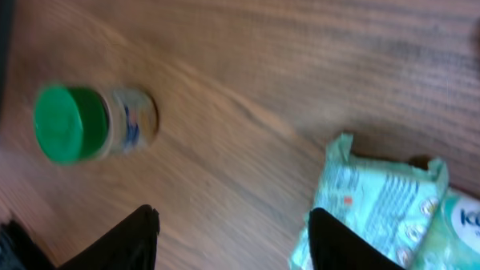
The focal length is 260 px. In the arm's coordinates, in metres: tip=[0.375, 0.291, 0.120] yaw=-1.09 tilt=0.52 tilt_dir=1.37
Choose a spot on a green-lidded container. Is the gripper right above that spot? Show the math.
Green-lidded container: pixel (70, 112)
Spot straight below the gripper: (303, 153)
Offset right in the picture ≈ -0.165 m
Offset up in the picture ≈ 0.032 m
Picture right, in the arm's axes = (cos(yaw), sin(yaw)) = (cos(-1.09), sin(-1.09)) = (0.462, -0.887)
Picture up, in the arm's axes = (-sin(yaw), cos(yaw)) = (0.887, 0.462)
Move = offset right × picture right + offset up × picture up = -0.165 × (0.462, -0.887) + 0.032 × (0.887, 0.462) = (-0.048, 0.161) m
New position = tip + move = (0.375, 0.291) + (-0.048, 0.161) = (0.327, 0.452) m
Distance to move = √((-0.048)² + 0.161²) = 0.168 m
Lined up (within 0.02 m)? 0.168 ≥ 0.02, so no
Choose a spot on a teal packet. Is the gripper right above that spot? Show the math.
Teal packet: pixel (381, 195)
Spot straight below the gripper: (303, 153)
Offset right in the picture ≈ 0.054 m
Offset up in the picture ≈ -0.015 m
Picture right, in the arm's axes = (cos(yaw), sin(yaw)) = (cos(-1.09), sin(-1.09)) = (0.462, -0.887)
Picture up, in the arm's axes = (-sin(yaw), cos(yaw)) = (0.887, 0.462)
Move = offset right × picture right + offset up × picture up = 0.054 × (0.462, -0.887) + (-0.015) × (0.887, 0.462) = (0.012, -0.055) m
New position = tip + move = (0.375, 0.291) + (0.012, -0.055) = (0.387, 0.236) m
Distance to move = √(0.012² + (-0.055)²) = 0.056 m
Lined up (within 0.02 m)? 0.056 ≥ 0.02, so no
